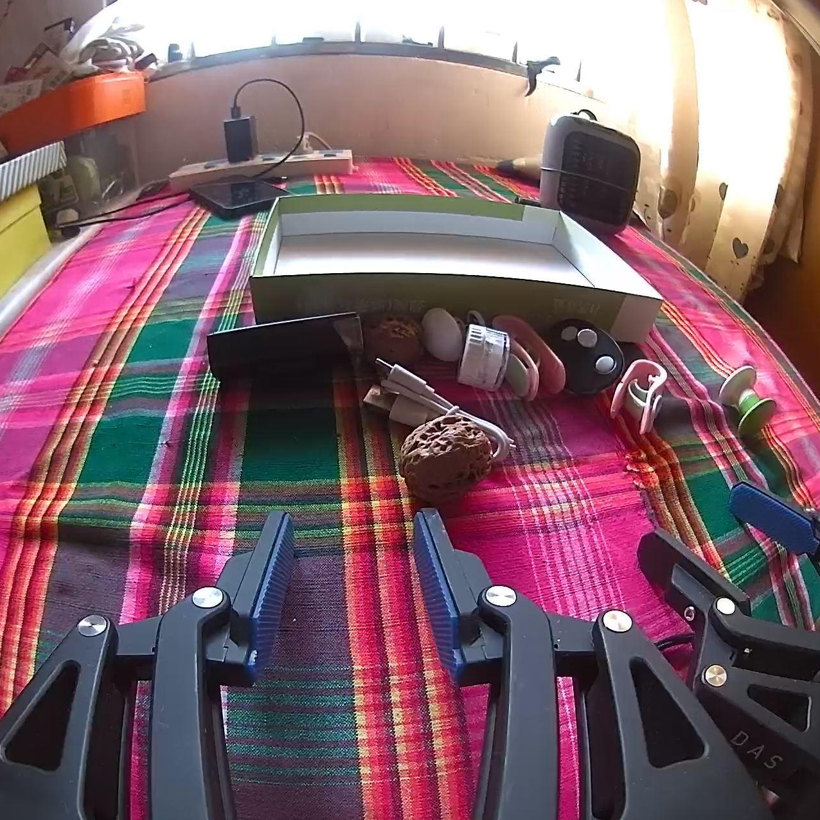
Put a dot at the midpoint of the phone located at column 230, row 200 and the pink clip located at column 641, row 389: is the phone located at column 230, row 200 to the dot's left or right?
left
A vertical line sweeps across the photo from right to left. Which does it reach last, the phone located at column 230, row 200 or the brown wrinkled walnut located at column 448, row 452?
the phone
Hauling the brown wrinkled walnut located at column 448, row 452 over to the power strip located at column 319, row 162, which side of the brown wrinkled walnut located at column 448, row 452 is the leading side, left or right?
left
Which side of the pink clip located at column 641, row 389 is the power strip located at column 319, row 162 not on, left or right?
right
